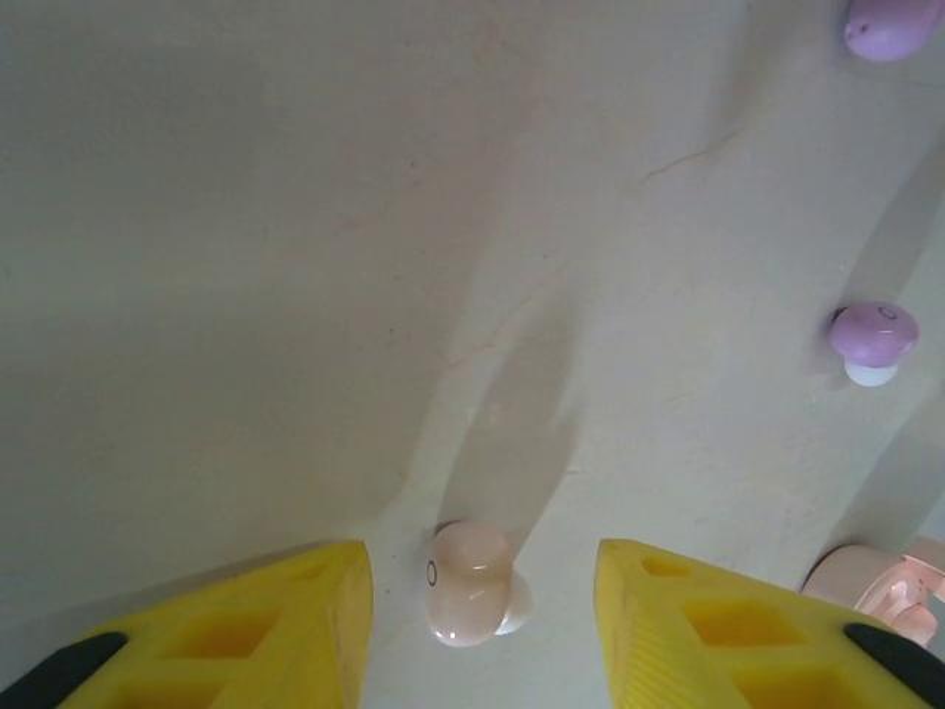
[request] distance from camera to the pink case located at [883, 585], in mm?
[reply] About 173 millimetres
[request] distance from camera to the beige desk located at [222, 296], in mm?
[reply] About 74 millimetres
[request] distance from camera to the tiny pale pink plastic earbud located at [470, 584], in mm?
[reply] About 97 millimetres
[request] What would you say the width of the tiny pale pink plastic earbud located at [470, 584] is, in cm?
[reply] About 1.7 centimetres
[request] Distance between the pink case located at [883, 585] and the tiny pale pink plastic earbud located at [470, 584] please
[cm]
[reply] About 14.9 centimetres
